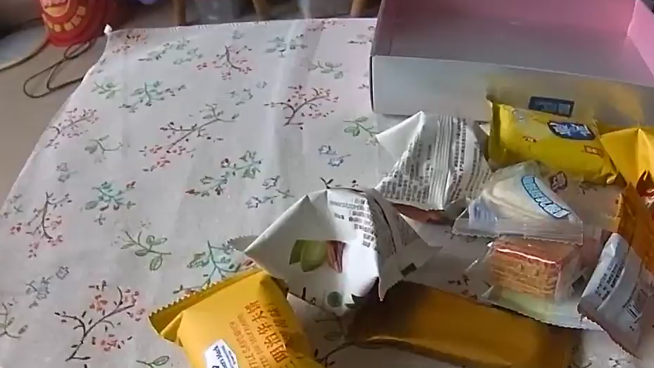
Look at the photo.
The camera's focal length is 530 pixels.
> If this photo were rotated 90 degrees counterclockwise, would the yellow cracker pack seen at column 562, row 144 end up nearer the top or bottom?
top
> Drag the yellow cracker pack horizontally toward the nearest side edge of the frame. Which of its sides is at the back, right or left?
left
